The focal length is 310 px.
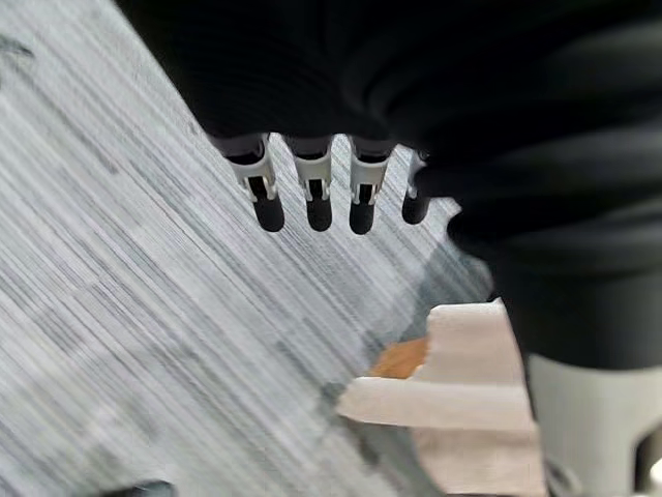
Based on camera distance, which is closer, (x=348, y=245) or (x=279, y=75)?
(x=279, y=75)

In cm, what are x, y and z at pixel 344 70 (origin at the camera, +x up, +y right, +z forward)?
(3.6, 0.1, 6.0)

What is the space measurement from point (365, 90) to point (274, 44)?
2.0cm

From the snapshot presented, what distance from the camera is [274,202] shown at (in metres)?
0.153

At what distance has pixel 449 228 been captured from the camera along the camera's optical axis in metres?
0.073

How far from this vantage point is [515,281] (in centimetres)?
6.4

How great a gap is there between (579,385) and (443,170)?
0.170 ft

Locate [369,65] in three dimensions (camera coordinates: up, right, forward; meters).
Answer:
(0.034, 0.005, 0.056)

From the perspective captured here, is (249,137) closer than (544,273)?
No

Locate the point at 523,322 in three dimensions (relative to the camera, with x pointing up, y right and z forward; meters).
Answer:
(-0.014, 0.040, 0.068)

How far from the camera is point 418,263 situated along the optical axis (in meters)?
0.659

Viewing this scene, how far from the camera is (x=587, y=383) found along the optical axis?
0.063 m

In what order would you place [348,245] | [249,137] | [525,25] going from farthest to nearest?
1. [348,245]
2. [249,137]
3. [525,25]

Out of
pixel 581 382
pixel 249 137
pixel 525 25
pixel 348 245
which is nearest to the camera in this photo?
pixel 525 25

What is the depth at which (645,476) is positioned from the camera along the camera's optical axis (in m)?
0.064

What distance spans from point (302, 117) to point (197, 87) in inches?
1.02

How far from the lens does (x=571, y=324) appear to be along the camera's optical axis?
60mm

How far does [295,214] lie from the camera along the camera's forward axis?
590mm

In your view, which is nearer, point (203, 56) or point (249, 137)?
point (203, 56)

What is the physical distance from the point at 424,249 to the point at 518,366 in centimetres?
33.3

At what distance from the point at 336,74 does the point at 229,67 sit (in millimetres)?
24

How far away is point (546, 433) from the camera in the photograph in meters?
0.076

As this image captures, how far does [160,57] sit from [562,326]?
4.04 inches
